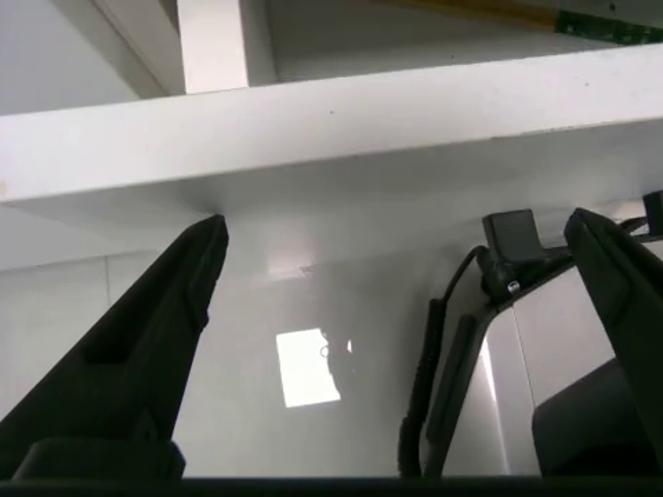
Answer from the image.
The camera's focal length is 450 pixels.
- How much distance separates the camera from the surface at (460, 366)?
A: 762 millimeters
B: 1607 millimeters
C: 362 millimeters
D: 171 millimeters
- C
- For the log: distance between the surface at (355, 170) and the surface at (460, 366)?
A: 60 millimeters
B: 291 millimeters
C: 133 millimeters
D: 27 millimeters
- B
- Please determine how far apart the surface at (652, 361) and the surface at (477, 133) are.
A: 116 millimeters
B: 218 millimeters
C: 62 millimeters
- C
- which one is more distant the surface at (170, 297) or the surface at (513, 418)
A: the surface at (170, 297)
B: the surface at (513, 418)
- B
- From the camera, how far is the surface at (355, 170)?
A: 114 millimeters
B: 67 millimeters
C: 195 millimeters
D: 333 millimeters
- A
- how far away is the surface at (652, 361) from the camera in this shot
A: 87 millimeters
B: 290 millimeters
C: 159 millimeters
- A
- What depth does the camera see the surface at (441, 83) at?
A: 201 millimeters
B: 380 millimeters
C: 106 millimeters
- C
